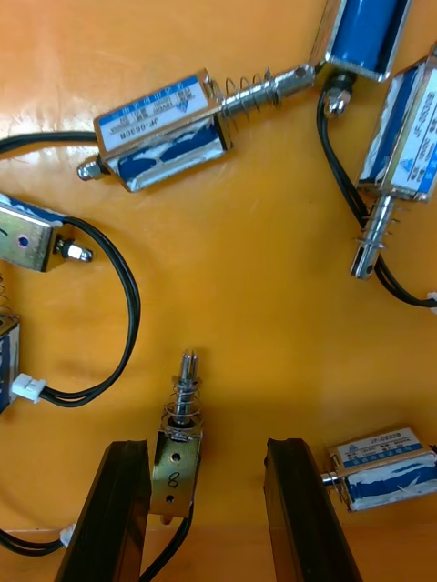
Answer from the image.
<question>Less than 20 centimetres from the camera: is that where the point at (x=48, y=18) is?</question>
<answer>Yes.</answer>
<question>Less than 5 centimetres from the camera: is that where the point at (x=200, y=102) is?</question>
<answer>No.</answer>
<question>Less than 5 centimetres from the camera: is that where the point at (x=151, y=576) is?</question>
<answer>No.</answer>
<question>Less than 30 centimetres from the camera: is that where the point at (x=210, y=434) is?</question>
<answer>Yes.</answer>
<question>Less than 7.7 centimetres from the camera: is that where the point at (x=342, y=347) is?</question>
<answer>No.</answer>
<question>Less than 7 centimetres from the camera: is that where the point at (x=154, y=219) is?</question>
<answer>No.</answer>
